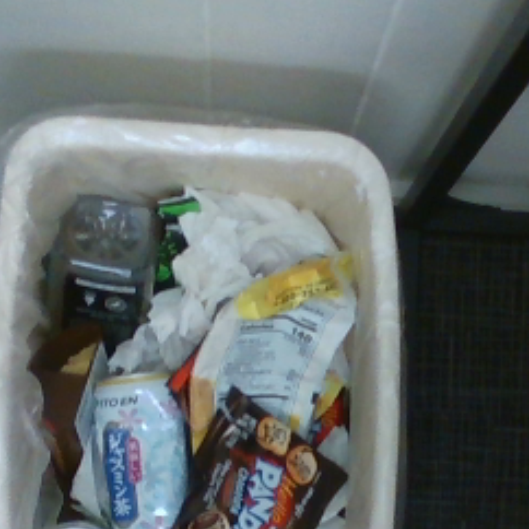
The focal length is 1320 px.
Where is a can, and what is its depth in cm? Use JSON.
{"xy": [140, 425], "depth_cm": 80.6}
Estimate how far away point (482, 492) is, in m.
1.172
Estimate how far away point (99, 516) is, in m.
0.821
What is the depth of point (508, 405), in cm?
117.5
